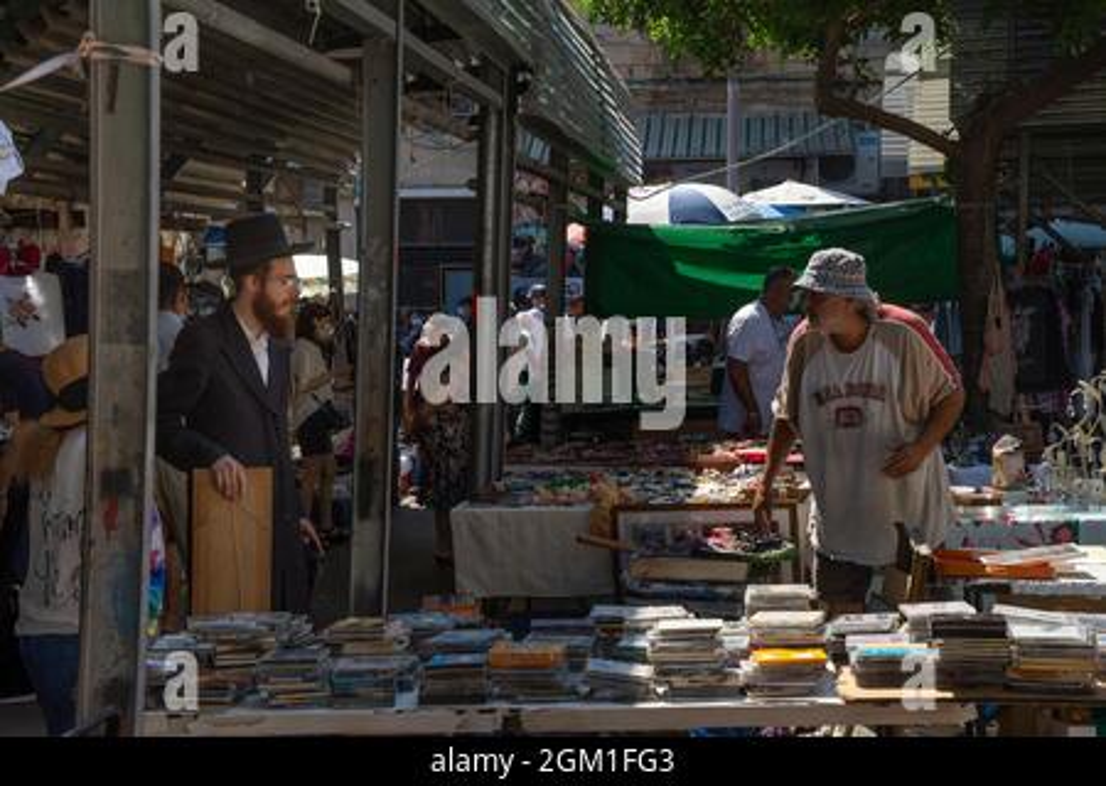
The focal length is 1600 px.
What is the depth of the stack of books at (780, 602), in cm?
495.3
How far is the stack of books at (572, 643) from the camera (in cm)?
473.0
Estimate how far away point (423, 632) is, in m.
4.87
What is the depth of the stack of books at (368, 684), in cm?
427.7
